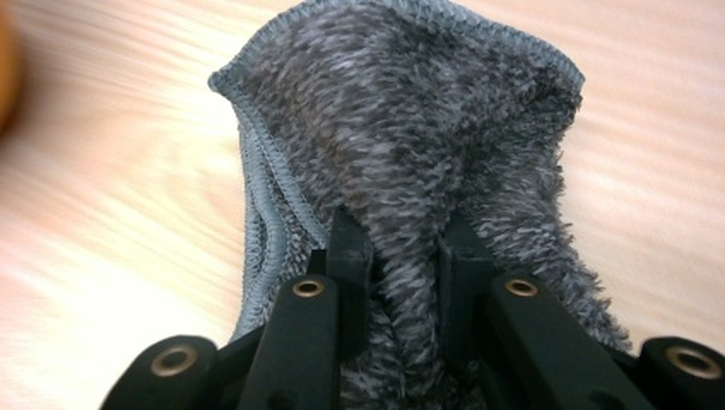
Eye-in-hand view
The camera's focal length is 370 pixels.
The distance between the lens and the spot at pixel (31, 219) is 0.146m.
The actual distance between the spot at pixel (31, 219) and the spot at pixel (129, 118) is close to 0.054m.
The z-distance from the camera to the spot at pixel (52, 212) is 0.147m.
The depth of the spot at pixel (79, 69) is 0.171m.
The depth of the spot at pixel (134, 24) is 0.179m.
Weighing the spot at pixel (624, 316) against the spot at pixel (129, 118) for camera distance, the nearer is the spot at pixel (624, 316).
